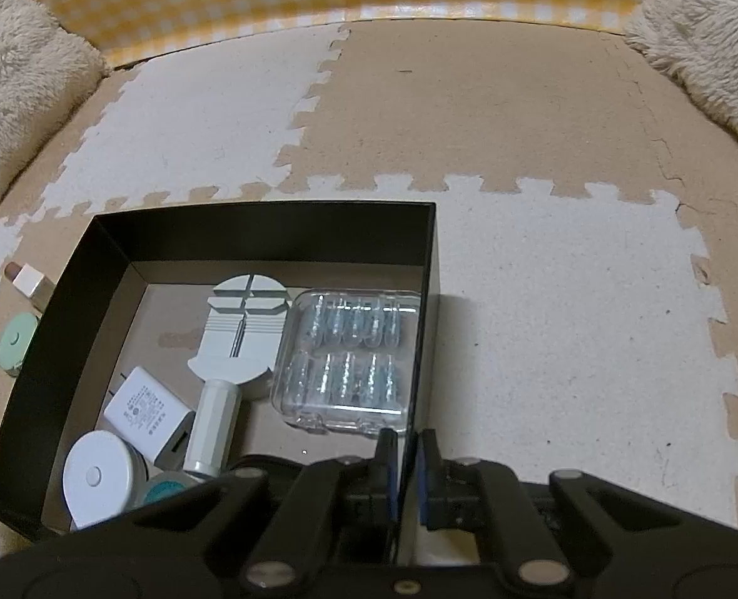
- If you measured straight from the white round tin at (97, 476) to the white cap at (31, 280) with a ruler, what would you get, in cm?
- 17 centimetres
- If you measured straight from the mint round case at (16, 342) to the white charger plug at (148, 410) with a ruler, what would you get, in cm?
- 17 centimetres
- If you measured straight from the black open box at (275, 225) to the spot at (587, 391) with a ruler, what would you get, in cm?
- 18 centimetres
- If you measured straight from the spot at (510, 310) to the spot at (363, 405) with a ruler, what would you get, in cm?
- 9 centimetres
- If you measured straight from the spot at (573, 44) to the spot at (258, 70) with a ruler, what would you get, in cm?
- 33 centimetres
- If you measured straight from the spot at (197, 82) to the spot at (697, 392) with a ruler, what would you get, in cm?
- 53 centimetres
